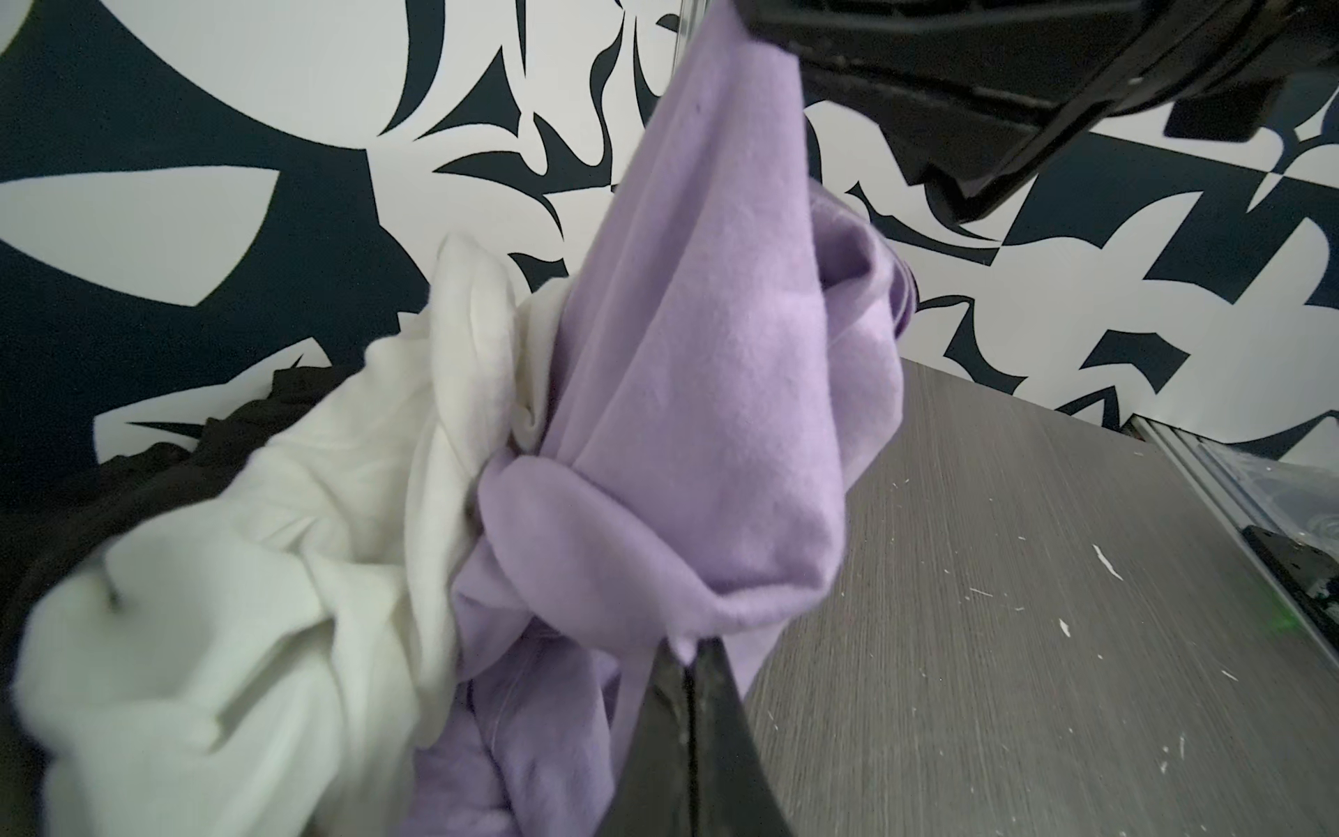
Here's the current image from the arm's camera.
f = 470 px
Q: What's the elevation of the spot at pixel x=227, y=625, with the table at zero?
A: 14.1 cm.
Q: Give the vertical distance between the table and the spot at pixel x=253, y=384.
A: 5.3 cm.
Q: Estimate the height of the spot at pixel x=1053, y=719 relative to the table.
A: 0.0 cm.
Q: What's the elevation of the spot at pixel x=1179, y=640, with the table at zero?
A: 0.0 cm.
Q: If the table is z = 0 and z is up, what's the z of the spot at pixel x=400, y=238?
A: 11.6 cm.
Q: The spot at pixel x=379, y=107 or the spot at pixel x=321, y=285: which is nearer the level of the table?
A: The spot at pixel x=321, y=285.
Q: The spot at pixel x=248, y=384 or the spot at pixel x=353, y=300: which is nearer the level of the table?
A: The spot at pixel x=248, y=384.
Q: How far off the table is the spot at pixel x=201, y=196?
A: 15.6 cm.
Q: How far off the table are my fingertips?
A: 15.9 cm.
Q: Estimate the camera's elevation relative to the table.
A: 25.2 cm.
